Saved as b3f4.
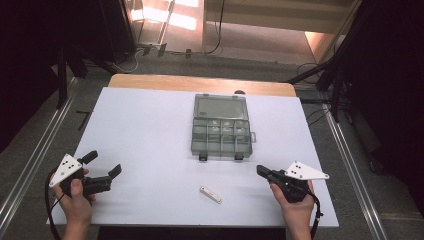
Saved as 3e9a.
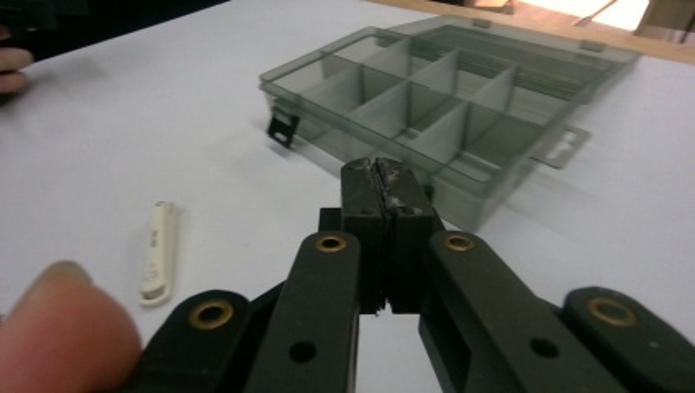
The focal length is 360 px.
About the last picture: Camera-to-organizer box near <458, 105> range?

Roughly 22.0 cm.

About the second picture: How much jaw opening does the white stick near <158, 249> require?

Roughly 1.4 cm.

